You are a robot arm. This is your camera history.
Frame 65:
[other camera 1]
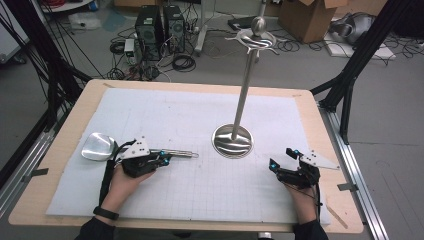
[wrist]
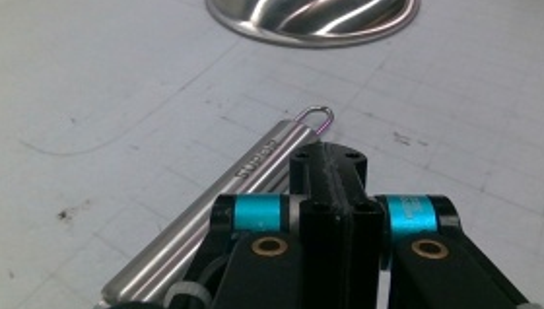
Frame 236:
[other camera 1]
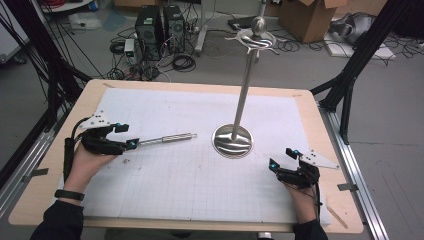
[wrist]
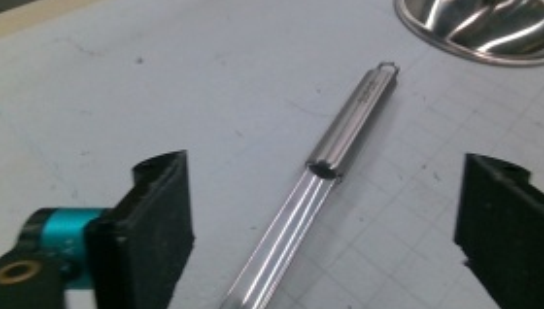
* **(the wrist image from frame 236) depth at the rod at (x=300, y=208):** 217 millimetres
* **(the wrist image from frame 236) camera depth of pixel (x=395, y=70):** 288 millimetres
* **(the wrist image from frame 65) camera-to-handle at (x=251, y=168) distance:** 161 millimetres
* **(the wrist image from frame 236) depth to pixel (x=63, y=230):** 78 millimetres
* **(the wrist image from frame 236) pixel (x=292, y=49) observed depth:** 314 millimetres
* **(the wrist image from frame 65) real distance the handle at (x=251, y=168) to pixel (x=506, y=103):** 141 millimetres
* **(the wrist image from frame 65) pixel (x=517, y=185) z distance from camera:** 173 millimetres
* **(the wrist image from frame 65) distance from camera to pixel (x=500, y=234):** 156 millimetres
